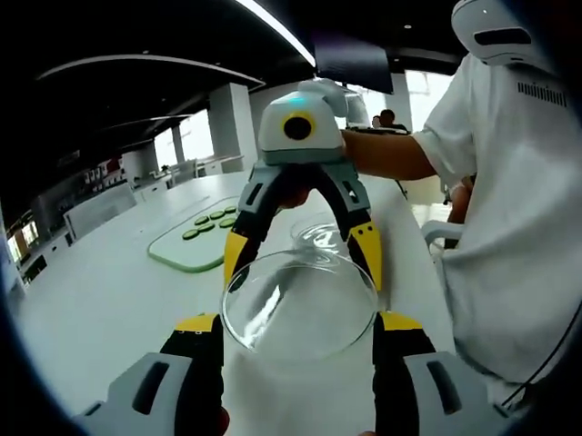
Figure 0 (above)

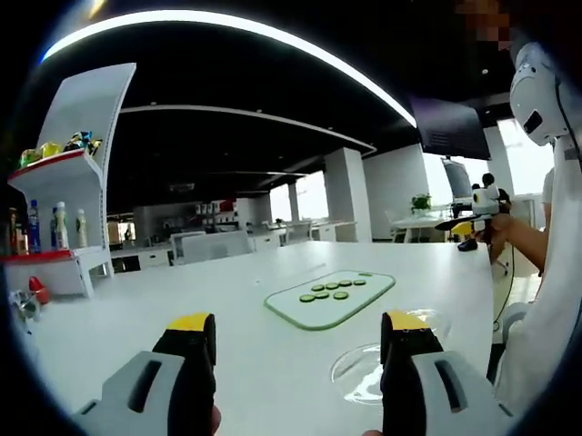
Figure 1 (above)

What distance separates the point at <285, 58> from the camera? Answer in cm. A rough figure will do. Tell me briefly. Looks like 173cm.
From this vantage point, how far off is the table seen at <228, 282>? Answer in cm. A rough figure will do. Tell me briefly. 57cm, roughly.
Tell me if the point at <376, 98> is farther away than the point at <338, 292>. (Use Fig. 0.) Yes
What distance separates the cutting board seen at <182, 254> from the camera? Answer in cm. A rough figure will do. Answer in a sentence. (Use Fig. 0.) It's about 25cm away.
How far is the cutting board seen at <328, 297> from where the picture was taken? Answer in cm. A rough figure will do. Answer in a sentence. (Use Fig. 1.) The camera is 39cm from the cutting board seen at <328, 297>.
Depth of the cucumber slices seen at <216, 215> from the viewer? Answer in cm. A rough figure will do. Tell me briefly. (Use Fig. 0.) Approximately 37cm.
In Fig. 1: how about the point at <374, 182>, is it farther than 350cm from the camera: Yes
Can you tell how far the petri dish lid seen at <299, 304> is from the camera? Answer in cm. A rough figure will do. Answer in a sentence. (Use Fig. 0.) That's 13cm.
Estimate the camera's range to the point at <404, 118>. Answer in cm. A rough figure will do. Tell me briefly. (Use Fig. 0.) Estimated at 367cm.
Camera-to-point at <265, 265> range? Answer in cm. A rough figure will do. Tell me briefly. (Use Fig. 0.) Estimated at 15cm.
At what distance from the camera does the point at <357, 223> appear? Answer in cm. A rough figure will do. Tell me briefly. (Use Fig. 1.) About 456cm from the camera.
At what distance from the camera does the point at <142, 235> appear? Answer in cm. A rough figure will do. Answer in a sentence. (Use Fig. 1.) I'd say 416cm.
